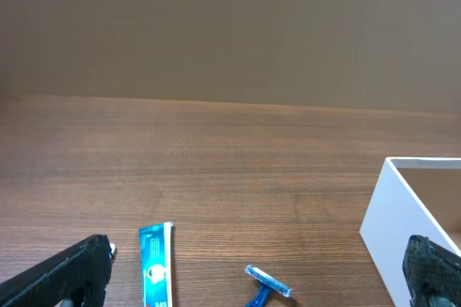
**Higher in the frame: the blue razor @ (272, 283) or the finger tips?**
The finger tips.

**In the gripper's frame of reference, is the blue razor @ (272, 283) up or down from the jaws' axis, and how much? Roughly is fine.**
0.15 metres down.

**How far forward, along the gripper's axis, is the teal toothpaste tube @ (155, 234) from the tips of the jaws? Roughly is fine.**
Approximately 0.16 metres.

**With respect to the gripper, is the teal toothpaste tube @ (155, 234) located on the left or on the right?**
Left.

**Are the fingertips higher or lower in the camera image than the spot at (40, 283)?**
Higher.

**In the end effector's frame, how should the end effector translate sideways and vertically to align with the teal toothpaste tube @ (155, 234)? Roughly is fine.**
0.10 metres to the left; 0.14 metres down.

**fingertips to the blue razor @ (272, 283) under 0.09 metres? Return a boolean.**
False

